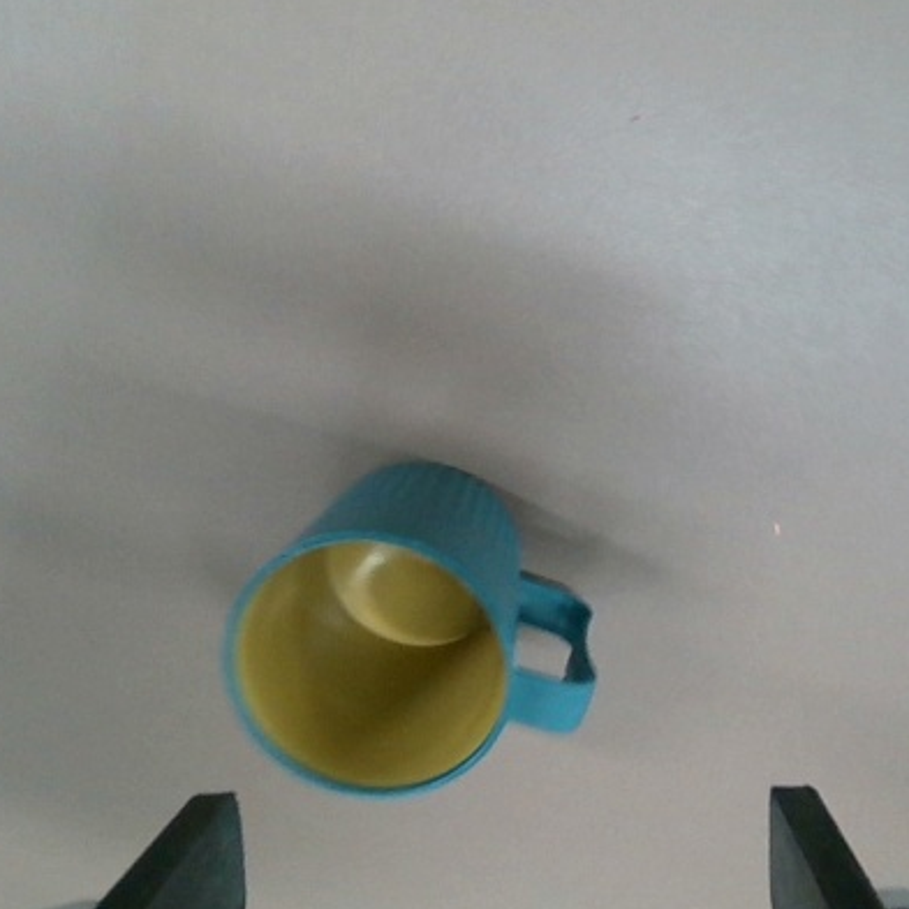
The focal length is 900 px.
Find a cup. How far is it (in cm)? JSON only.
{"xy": [378, 681], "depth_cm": 31.2}
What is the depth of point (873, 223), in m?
0.30
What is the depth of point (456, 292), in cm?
30.9
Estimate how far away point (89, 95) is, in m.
0.29
